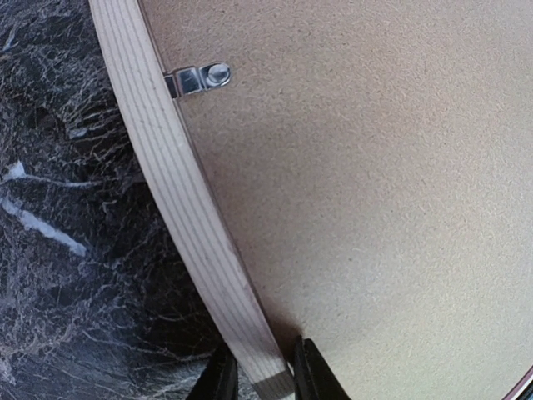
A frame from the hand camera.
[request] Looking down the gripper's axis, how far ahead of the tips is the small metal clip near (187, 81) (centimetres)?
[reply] 2.8 cm
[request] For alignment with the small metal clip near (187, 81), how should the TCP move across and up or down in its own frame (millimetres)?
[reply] left: 25 mm / up: 88 mm
